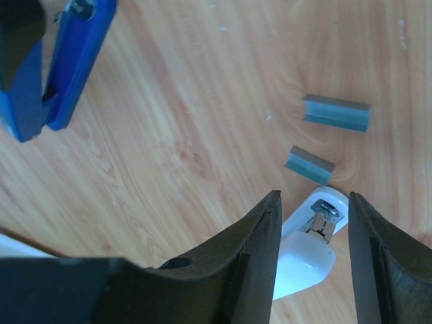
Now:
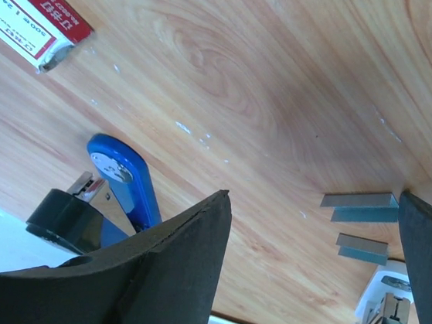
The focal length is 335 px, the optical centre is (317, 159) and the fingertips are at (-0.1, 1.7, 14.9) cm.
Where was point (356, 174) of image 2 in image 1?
[348, 77]
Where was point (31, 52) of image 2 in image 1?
out of view
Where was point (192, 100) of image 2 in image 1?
out of view
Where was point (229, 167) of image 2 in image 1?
[221, 37]
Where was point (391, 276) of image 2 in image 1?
[325, 200]
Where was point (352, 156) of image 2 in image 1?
[356, 55]
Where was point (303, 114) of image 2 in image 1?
out of view
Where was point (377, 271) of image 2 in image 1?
[314, 192]
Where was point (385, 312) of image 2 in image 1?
[313, 225]
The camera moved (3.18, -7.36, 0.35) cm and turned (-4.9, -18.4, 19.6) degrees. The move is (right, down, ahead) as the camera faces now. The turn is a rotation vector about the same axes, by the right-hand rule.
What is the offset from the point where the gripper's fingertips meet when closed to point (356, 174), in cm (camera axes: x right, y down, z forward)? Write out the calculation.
In image 1: (348, 77)
Lens distortion: small
Without the rotation = (348, 77) rotated by (4.9, 18.4, -19.6) degrees = (425, 13)
Shift in y = 13 - 174 = -161 px
Pixels from centre = 13 - 159 = -146 px
Depth = (focal length * move down - pixels from centre * move ahead) / shift = (335 * (-7.36) - (-146) * 0.35) / (-161) = (-2465.6 - (-51.1)) / (-161) = -2414.5 / (-161) = 15.0 cm
Right of the camera = (x - centre x) * depth / focal length = (356 - 317) * 15.0 / 335 = 1.7 cm
Down from the camera = (y - centre y) * depth / focal length = (174 - 159) * 15.0 / 335 = 0.7 cm
Offset = (right, down, depth) - fingertips = (1.7, 0.7, 15.0) - (-0.1, 1.7, 14.9) = (1.8, -1.0, 0.1) cm
Between the fingers? maybe
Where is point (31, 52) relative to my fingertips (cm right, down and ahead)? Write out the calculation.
In image 1: out of view, so can't triangulate
Depth by eye ≈ 14.0 cm
Right of the camera ≈ -12.1 cm
Down from the camera ≈ -4.5 cm
Offset = (right, down, depth) - fingertips = (-12.1, -4.5, 14.0) - (-0.1, 1.7, 14.9) = (-12.0, -6.2, -0.9) cm
Between the fingers? no
